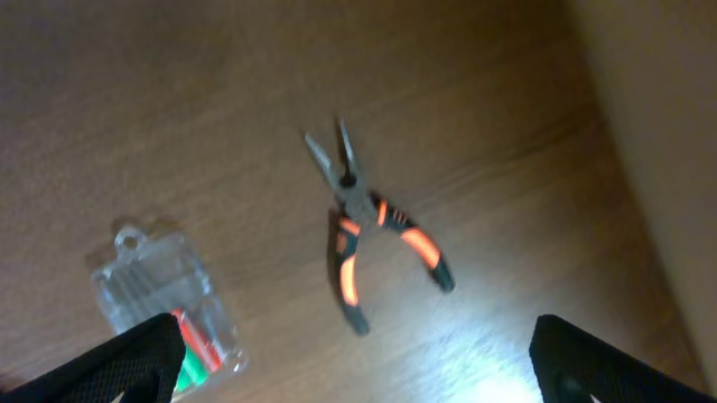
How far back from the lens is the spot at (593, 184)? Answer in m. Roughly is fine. Maybe 0.32 m.
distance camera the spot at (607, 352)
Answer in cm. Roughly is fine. 7 cm from the camera.
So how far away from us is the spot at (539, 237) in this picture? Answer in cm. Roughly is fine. Its depth is about 31 cm.
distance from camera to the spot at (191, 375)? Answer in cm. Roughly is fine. It's about 26 cm away.
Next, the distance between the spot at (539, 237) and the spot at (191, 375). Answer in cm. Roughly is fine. About 30 cm apart.
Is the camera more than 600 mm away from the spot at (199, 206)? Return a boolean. False
